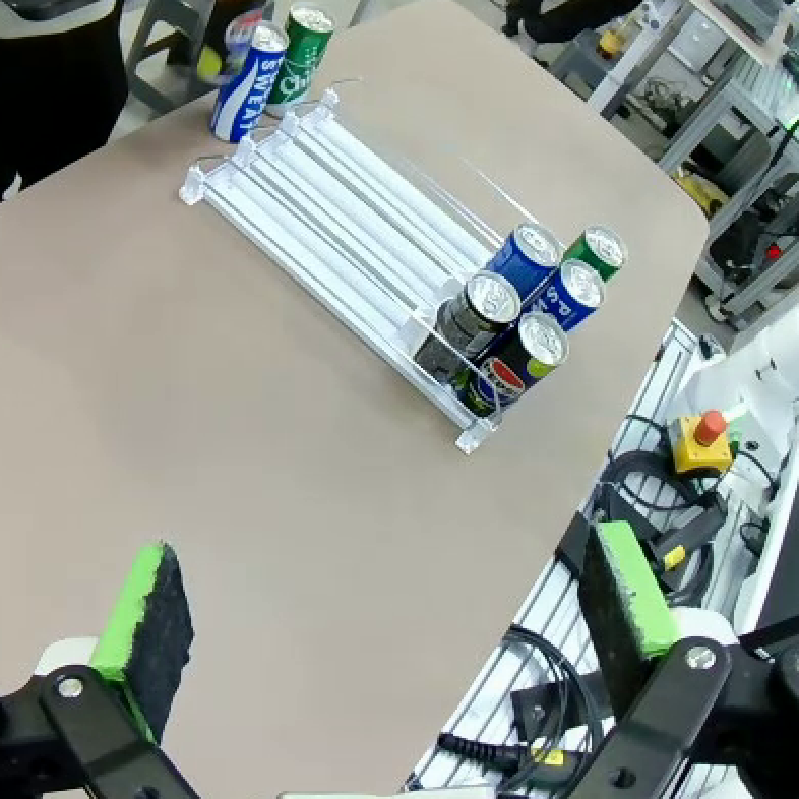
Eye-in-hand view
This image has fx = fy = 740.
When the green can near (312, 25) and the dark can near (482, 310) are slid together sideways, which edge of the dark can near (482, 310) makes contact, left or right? left
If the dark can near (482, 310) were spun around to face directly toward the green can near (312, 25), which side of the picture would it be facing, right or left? left
